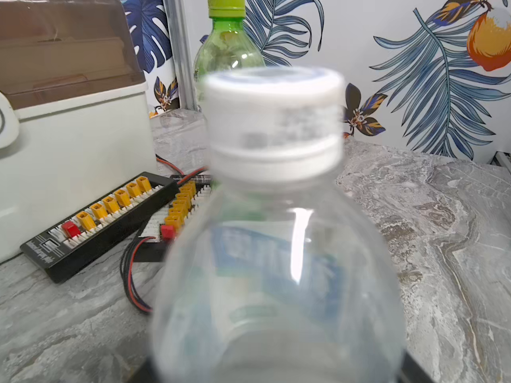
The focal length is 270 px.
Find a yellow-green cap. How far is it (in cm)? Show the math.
Location: (224, 0)
Edges: (208, 4), (244, 4)
Apparent size = 244 - 208 = 36 px
Physical size ≈ 2.9 cm
Depth = focal length · physical size / apparent size = 270 · 2.9 / 36 = 21.8 cm
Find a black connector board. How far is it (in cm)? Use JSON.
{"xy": [60, 256], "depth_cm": 23.9}
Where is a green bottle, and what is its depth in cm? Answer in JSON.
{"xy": [229, 51], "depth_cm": 22.0}
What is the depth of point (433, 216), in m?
0.349
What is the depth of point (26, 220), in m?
0.261
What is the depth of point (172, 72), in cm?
71.2
